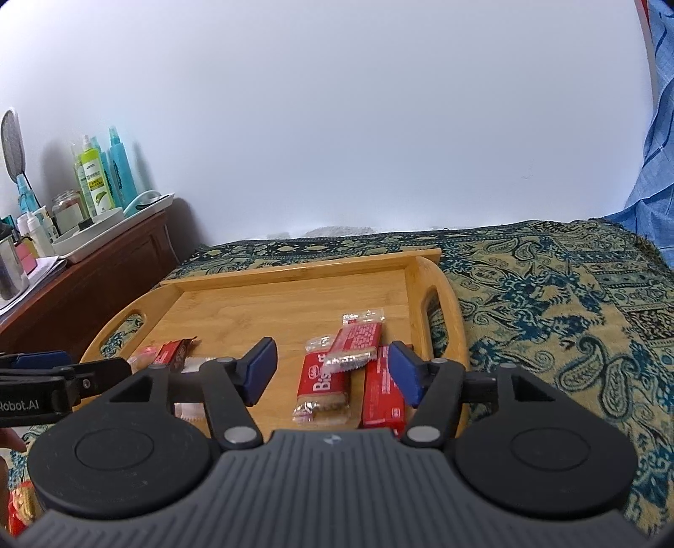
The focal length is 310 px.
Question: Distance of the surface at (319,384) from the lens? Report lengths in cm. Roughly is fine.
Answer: Estimated at 21 centimeters.

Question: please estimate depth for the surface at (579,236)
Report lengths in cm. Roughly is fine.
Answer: About 36 centimeters.

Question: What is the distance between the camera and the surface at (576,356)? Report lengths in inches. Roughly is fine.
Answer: Maybe 7 inches.

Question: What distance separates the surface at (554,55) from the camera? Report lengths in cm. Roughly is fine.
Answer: It's roughly 33 centimeters from the lens.

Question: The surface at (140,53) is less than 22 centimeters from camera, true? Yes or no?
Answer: no

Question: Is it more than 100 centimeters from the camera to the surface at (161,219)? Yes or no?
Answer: no

